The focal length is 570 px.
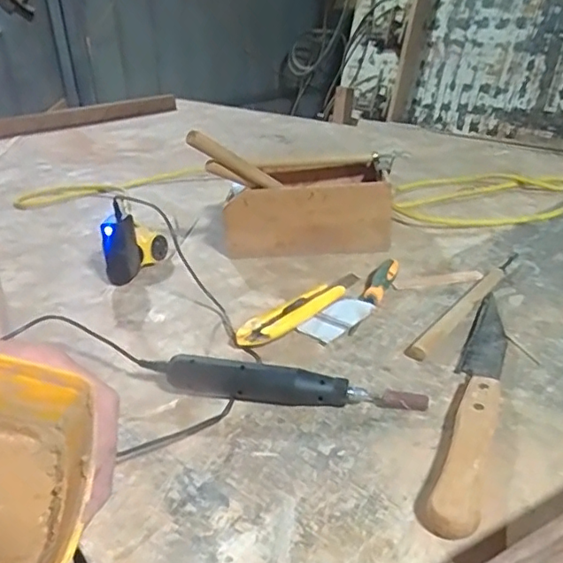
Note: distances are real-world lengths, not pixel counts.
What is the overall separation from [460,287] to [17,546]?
0.474 m

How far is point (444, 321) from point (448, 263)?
159mm

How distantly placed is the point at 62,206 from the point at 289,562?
0.814m

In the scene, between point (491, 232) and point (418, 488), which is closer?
point (418, 488)

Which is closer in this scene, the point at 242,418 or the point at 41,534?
the point at 41,534

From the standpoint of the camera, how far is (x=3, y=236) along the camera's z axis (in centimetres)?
88.1

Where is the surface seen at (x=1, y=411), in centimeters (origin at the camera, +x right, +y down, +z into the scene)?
(-14.1, 6.5, 28.9)

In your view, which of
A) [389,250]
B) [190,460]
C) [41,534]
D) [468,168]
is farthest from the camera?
[468,168]

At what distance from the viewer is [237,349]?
52.6cm

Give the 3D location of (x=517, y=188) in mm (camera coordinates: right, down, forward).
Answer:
(361, -143, 877)

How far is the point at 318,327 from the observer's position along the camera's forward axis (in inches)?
21.35

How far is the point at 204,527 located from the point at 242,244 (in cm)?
42.1

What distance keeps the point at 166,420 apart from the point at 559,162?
2.962 feet

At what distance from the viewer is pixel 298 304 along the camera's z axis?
559mm

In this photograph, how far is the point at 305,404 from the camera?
17.18 inches

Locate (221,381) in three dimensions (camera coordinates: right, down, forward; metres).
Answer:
(-0.047, 0.078, 0.449)

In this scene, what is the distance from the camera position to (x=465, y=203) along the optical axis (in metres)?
0.843

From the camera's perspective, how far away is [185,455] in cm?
40.0

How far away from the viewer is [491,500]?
0.345 meters

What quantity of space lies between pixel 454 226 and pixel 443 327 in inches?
10.82

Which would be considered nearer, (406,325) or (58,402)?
(58,402)

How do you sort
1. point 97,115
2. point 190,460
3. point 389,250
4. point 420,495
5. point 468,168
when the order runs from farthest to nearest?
1. point 97,115
2. point 468,168
3. point 389,250
4. point 190,460
5. point 420,495

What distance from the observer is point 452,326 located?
0.527 m
